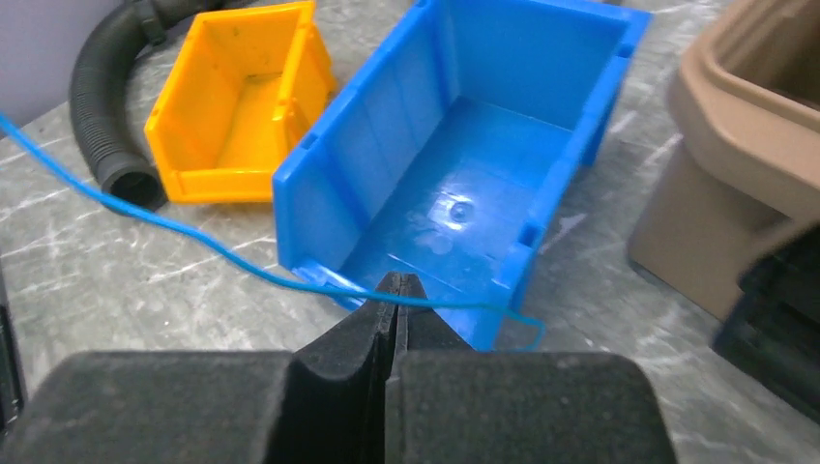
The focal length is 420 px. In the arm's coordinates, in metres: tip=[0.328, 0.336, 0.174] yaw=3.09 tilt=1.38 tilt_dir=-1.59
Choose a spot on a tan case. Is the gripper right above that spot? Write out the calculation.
Tan case: at (733, 207)
Where the gripper would land: (448, 370)
Offset right in the picture ≈ 0.139 m
Offset up in the picture ≈ 0.041 m
Picture right, in the arm's axes = (cos(yaw), sin(yaw)) = (cos(3.09), sin(3.09)) = (-0.999, 0.052)
Picture up, in the arm's axes = (-sin(yaw), cos(yaw)) = (-0.052, -0.999)
Move = offset right × picture right + offset up × picture up = 0.139 × (-0.999, 0.052) + 0.041 × (-0.052, -0.999) = (-0.141, -0.034) m
Target = tip + move = (0.328, 0.336) + (-0.141, -0.034) = (0.187, 0.302) m
Distance to move = √((-0.141)² + (-0.034)²) = 0.145 m
Lined up (within 0.02 m)? 0.145 ≥ 0.02, so no
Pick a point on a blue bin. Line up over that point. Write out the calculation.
Blue bin: at (423, 178)
Where the gripper would land: (448, 370)
Offset right in the picture ≈ -0.015 m
Offset up in the picture ≈ 0.157 m
Picture right, in the arm's axes = (cos(yaw), sin(yaw)) = (cos(3.09), sin(3.09)) = (-0.999, 0.052)
Picture up, in the arm's axes = (-sin(yaw), cos(yaw)) = (-0.052, -0.999)
Move = offset right × picture right + offset up × picture up = -0.015 × (-0.999, 0.052) + 0.157 × (-0.052, -0.999) = (0.007, -0.158) m
Target = tip + move = (0.328, 0.336) + (0.007, -0.158) = (0.335, 0.178) m
Distance to move = √(0.007² + (-0.158)²) = 0.158 m
Lined up before the move (within 0.02 m)? 0.158 ≥ 0.02, so no
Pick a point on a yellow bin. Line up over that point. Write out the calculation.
Yellow bin: at (248, 89)
Where the gripper would land: (448, 370)
Offset right in the picture ≈ -0.202 m
Offset up in the picture ≈ 0.291 m
Picture right, in the arm's axes = (cos(yaw), sin(yaw)) = (cos(3.09), sin(3.09)) = (-0.999, 0.052)
Picture up, in the arm's axes = (-sin(yaw), cos(yaw)) = (-0.052, -0.999)
Move = offset right × picture right + offset up × picture up = -0.202 × (-0.999, 0.052) + 0.291 × (-0.052, -0.999) = (0.187, -0.301) m
Target = tip + move = (0.328, 0.336) + (0.187, -0.301) = (0.515, 0.035) m
Distance to move = √(0.187² + (-0.301)²) = 0.354 m
Lined up before the move (within 0.02 m)? 0.354 ≥ 0.02, so no
